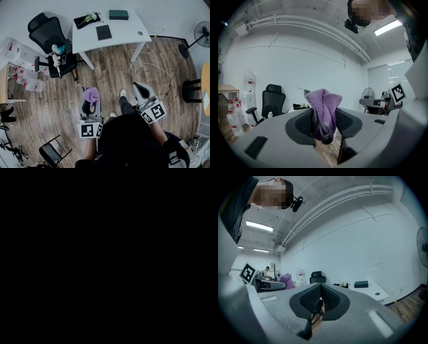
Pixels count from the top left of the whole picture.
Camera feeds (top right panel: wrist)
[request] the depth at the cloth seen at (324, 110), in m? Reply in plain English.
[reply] The cloth seen at (324, 110) has a depth from the camera of 0.091 meters.
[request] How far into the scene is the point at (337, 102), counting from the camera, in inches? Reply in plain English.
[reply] The point at (337, 102) lies at roughly 4.0 inches from the camera.
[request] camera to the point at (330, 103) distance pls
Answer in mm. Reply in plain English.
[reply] The camera sees the point at (330, 103) at a depth of 98 millimeters.
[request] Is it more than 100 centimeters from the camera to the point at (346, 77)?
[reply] yes
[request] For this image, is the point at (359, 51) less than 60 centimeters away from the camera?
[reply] no
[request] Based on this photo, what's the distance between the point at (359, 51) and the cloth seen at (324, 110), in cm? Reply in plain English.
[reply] Going straight from the point at (359, 51) to the cloth seen at (324, 110) covers 228.1 centimeters.
